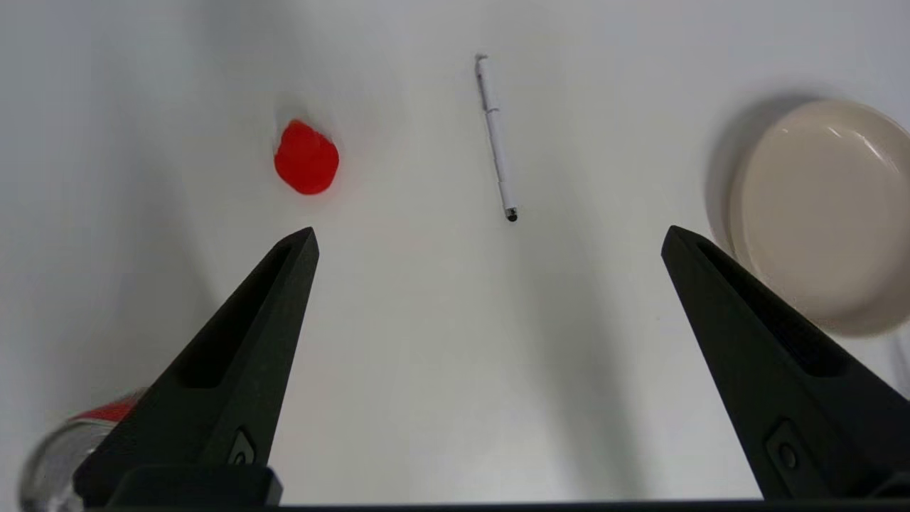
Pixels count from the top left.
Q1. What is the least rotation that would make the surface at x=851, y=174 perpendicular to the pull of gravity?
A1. 3 deg.

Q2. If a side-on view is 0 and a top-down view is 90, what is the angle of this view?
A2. 80 deg.

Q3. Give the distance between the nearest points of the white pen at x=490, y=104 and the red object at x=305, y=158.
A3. 12.4 cm.

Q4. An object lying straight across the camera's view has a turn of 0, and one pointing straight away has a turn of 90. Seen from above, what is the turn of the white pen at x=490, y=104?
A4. 79 deg.

